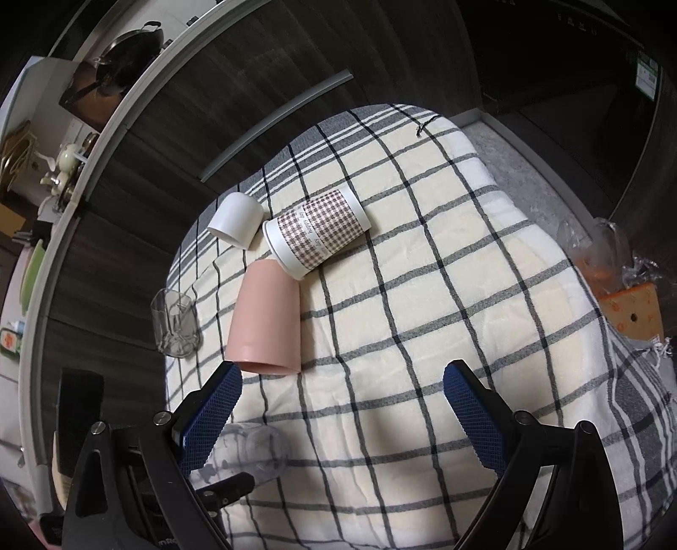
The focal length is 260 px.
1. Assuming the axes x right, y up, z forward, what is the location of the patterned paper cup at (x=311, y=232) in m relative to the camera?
(-0.029, 0.054, 0.234)
